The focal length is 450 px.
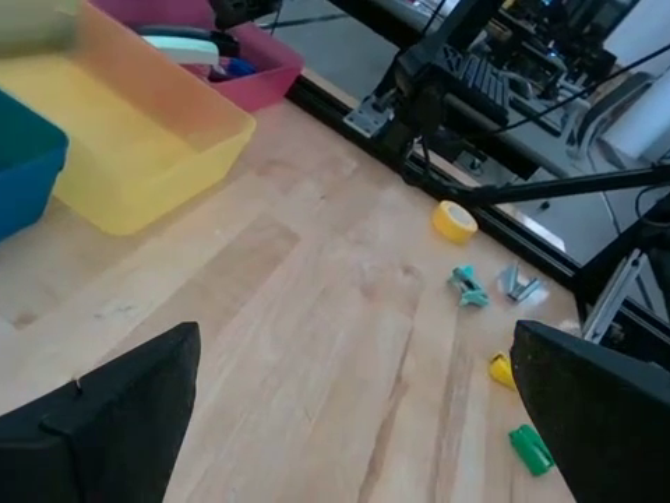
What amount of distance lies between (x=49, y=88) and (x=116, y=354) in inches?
12.28

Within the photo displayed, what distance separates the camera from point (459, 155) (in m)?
0.973

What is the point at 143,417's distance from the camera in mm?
76

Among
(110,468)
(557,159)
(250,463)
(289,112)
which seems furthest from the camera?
(557,159)

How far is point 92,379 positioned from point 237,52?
0.592 meters

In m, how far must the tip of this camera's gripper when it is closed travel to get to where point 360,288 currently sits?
0.342

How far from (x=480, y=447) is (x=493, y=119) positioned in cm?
73.8

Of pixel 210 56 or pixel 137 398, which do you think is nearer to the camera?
pixel 137 398

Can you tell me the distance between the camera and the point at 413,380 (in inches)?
15.58

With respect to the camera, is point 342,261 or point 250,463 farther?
point 342,261

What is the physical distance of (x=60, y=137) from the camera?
29.5 centimetres

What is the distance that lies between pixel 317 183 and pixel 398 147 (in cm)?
19.5

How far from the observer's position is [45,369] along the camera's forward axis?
0.819 feet

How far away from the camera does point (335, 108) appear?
0.720 meters

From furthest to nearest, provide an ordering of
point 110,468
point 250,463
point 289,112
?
1. point 289,112
2. point 250,463
3. point 110,468

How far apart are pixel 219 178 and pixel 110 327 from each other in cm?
20.9

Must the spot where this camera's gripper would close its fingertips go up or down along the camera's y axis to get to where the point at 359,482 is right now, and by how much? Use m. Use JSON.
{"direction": "down", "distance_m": 0.134}

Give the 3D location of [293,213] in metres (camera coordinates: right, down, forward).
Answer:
(-0.045, -0.041, 0.486)

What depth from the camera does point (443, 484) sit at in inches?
13.17

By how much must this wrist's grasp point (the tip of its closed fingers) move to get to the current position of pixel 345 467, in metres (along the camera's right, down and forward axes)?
(0.003, 0.125, 0.193)

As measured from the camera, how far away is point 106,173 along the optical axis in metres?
0.303

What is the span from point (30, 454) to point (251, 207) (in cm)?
41.6

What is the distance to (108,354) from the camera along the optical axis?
275 mm

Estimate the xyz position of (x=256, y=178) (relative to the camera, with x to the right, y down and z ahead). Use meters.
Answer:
(-0.088, -0.081, 0.500)

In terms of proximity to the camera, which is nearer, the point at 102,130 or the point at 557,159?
the point at 102,130

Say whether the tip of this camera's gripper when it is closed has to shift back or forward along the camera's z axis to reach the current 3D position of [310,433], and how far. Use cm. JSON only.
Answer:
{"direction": "forward", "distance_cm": 19.8}

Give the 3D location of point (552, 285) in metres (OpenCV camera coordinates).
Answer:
(0.319, 0.051, 0.682)
